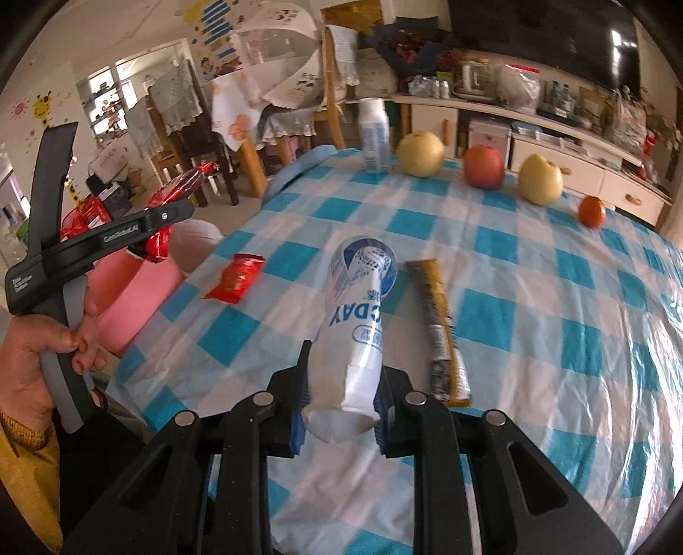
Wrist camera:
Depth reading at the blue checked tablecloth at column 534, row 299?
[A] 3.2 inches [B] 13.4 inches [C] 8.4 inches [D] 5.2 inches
[C]
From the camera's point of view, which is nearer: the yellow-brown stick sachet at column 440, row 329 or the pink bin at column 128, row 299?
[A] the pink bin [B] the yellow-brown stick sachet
[B]
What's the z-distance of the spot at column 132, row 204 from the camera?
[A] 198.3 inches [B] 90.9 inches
[B]
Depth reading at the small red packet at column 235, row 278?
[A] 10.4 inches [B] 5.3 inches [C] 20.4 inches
[A]
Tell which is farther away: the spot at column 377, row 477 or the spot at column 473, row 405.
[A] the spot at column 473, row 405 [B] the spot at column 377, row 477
[A]
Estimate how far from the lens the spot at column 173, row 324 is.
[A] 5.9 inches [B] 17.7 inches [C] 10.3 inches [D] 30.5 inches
[C]
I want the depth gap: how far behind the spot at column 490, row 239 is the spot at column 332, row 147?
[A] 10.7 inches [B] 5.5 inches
[A]
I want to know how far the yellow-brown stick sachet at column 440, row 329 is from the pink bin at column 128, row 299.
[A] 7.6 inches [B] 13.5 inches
[B]
